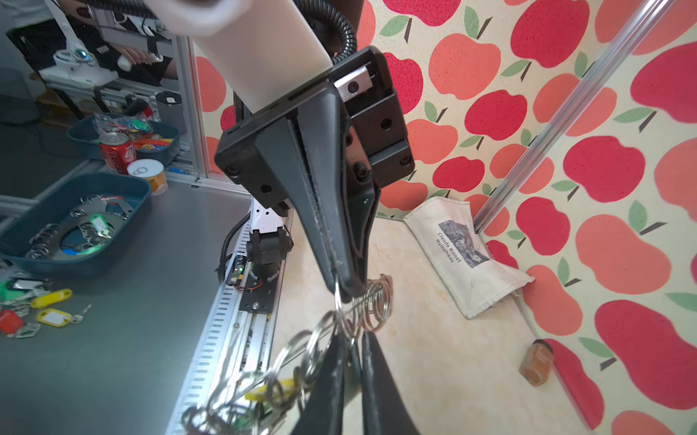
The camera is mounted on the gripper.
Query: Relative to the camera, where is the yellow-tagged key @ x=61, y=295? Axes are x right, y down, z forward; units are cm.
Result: [-53.7, 15.3, 45.3]
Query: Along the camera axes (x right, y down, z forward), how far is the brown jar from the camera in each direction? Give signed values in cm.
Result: [44.5, 34.5, 58.2]
